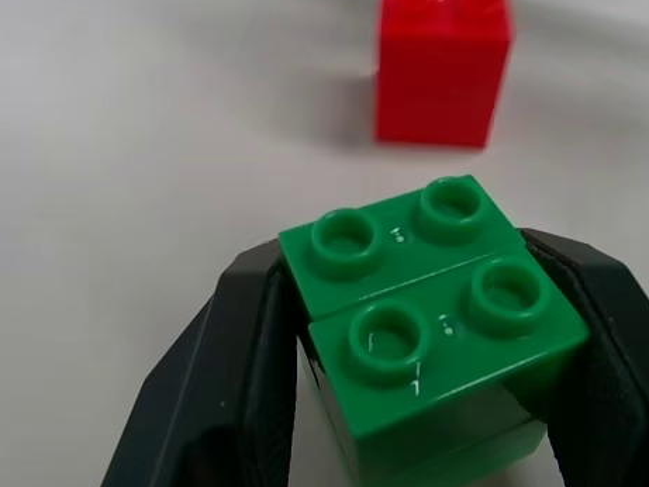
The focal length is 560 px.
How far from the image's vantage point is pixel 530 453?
8.8 centimetres

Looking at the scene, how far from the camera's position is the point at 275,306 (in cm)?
7.6

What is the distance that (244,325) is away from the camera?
0.231 ft

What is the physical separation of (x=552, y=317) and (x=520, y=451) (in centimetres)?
2.9

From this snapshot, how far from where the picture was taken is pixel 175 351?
2.73 inches

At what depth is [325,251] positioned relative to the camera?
0.253ft

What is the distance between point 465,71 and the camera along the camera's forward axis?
128 mm

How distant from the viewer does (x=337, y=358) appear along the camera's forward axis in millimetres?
70

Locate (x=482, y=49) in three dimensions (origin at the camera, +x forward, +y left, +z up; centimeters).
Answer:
(12.2, -3.6, 4.4)

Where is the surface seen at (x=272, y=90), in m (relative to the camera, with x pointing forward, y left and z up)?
(0.161, 0.015, 0.045)

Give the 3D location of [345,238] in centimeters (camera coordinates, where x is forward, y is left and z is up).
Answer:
(8.2, -0.3, 0.1)

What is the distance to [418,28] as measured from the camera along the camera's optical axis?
0.123 metres

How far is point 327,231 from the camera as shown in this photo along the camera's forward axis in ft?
0.265

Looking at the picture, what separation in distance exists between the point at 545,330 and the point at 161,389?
4.7cm
